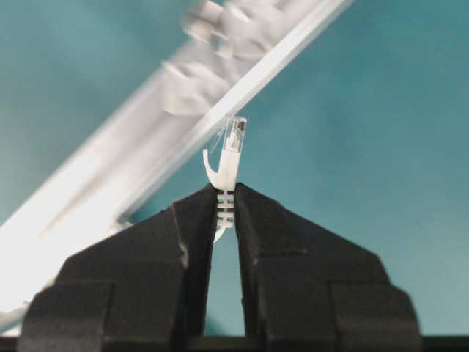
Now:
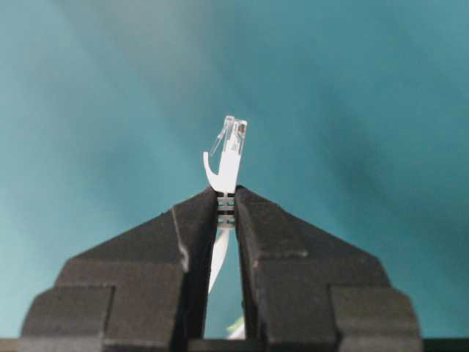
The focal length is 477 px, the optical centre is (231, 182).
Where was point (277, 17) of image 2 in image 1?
out of view
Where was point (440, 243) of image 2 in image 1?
out of view
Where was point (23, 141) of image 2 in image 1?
out of view
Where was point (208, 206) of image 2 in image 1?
on the gripper
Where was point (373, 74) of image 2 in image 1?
out of view
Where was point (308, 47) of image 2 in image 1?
out of view
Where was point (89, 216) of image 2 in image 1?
out of view
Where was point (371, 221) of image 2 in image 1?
out of view
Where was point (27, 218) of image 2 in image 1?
out of view
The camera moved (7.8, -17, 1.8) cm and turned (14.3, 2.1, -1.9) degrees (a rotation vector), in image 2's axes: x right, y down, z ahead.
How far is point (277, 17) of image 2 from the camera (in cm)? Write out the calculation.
In image 1: out of view, so can't triangulate
Depth by eye ~ 26.9 cm
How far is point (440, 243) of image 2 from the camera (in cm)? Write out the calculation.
In image 1: out of view, so can't triangulate
Depth by eye ~ 23.6 cm
